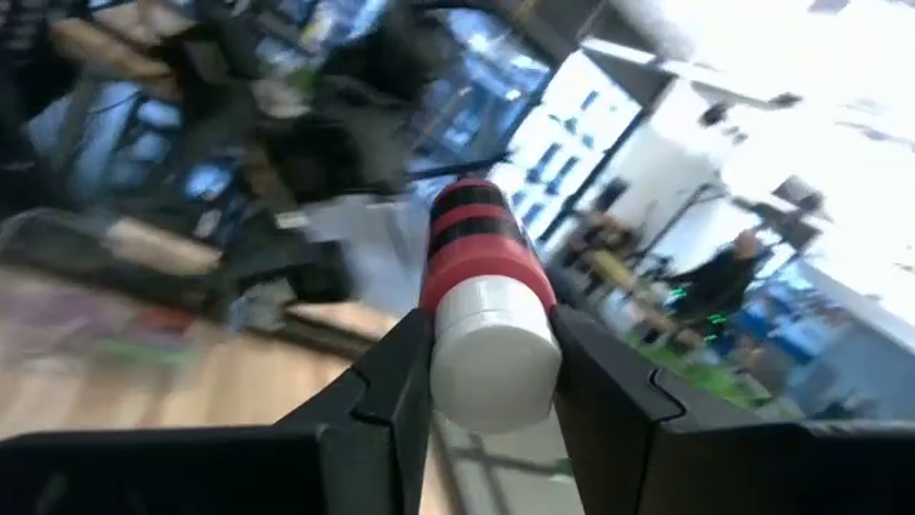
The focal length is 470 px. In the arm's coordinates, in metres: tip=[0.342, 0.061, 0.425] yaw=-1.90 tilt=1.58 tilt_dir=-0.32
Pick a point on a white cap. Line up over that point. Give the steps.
White cap: at (478, 293)
Spot straight below the gripper: (500, 333)
Gap right in the image ≈ -0.012 m
Gap up in the image ≈ -0.008 m, ignoring height (the point only appears above the landing spot because of the viewpoint)
Image right, in the arm's axes = (cos(yaw), sin(yaw)) = (cos(-1.90), sin(-1.90)) = (-0.323, -0.946)
Image up, in the arm's axes = (-sin(yaw), cos(yaw)) = (0.946, -0.323)
Move = gap right · image right + gap up · image up = -0.012 · (-0.323, -0.946) + (-0.008) · (0.946, -0.323) = (-0.004, 0.014) m
Target = tip + move = (0.342, 0.061) + (-0.004, 0.014) = (0.338, 0.075) m
Length of the move = √((-0.004)² + 0.014²) = 0.015 m
Lined up to begin with (within 0.02 m)? 0.015 < 0.02, so yes
